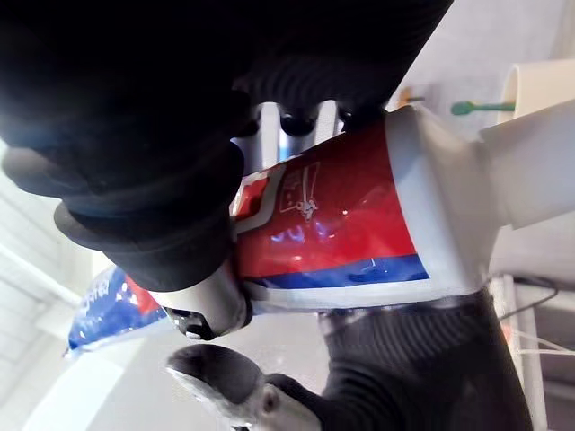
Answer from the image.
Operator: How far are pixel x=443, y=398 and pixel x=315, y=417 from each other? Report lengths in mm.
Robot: 46 millimeters.
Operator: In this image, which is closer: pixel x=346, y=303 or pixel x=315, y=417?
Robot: Pixel x=346, y=303.
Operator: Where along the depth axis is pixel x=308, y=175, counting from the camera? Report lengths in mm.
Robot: 76 millimeters.
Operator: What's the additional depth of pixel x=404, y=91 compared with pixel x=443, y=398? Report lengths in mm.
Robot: 466 millimeters.
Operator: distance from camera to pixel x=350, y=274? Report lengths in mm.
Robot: 72 millimeters.
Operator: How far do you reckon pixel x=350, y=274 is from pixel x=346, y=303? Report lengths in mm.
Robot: 10 millimeters.
